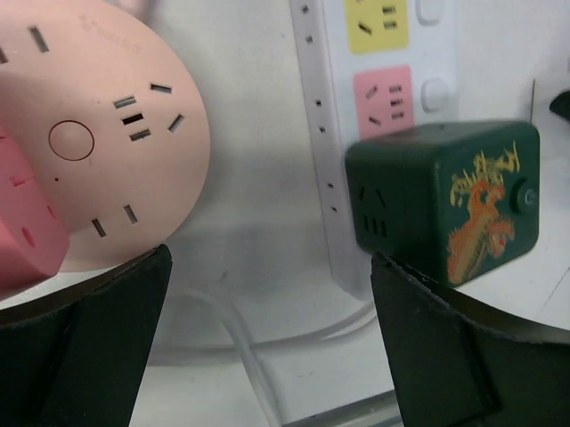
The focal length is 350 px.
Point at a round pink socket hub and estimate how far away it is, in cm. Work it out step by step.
Position in the image: (103, 113)
Opposite edges: (21, 148), (190, 76)
Apparent size = sqrt((190 - 21)^2 + (148 - 76)^2) = 184 px
True size ≈ 6.2 cm
Distance = focal length * true size / apparent size = 350 * 6.2 / 184 = 11.8 cm
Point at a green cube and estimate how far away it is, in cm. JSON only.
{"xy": [443, 193], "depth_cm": 11.8}
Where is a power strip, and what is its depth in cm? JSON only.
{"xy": [377, 58], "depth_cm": 16.2}
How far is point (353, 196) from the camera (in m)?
0.164
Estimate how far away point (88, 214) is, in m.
0.129
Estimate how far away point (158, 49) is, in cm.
12.4
